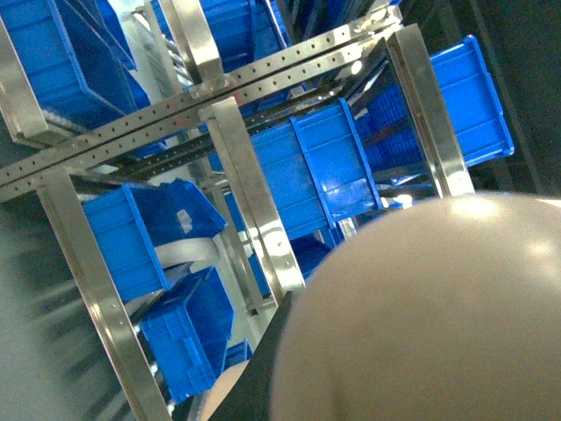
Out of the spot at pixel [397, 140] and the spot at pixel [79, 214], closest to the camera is the spot at pixel [79, 214].
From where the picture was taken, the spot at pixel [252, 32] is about 111.7 cm away.
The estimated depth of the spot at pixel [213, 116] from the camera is 101.0 cm.
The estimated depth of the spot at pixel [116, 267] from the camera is 106.4 cm.
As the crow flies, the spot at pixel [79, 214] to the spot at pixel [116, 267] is 18.8 cm.
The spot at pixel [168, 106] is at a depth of 108.9 cm.
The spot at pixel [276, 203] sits 105.3 cm from the camera.
